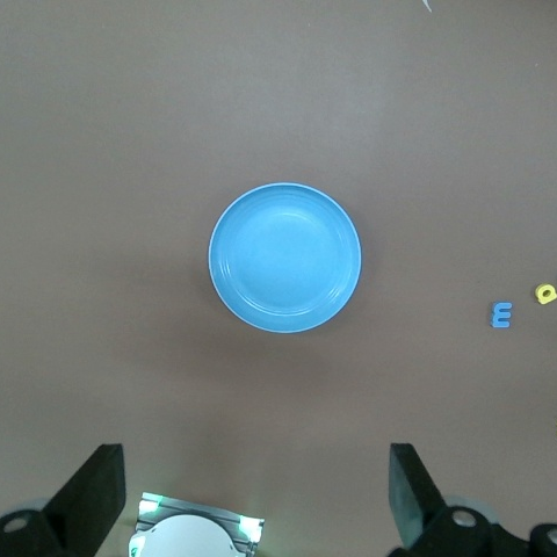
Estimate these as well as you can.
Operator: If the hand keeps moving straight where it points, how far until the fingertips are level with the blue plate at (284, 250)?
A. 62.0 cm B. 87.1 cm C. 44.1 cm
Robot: C. 44.1 cm
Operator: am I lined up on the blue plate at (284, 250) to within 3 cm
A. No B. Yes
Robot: A. No
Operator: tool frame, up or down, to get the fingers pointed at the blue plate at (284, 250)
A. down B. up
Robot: B. up
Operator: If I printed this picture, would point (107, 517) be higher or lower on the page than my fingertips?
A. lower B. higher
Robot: A. lower
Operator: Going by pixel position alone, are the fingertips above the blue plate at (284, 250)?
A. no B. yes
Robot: A. no
